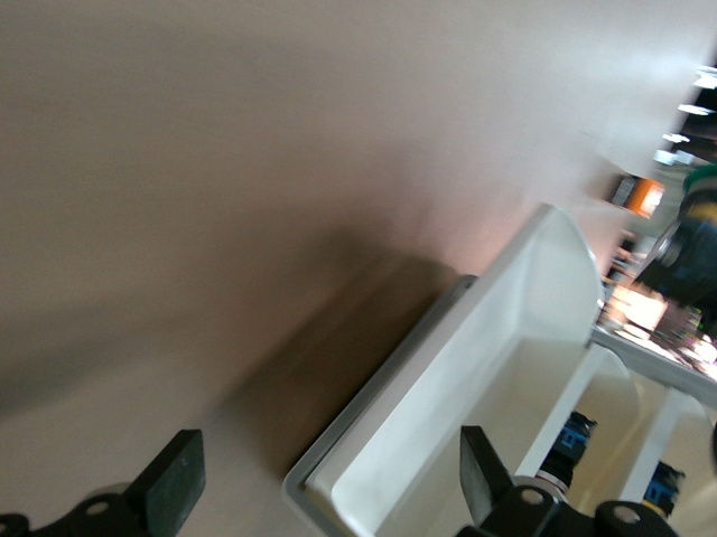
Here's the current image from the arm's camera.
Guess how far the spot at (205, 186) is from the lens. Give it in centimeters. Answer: 18.8 cm from the camera.
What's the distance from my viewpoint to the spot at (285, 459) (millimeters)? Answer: It's roughly 343 mm from the lens.
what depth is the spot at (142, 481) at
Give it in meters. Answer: 0.116 m, roughly.
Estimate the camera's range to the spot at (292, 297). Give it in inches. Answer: That's 10.5 in.
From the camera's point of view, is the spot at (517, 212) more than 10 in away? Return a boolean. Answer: true
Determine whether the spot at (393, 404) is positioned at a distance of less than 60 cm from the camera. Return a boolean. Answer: true
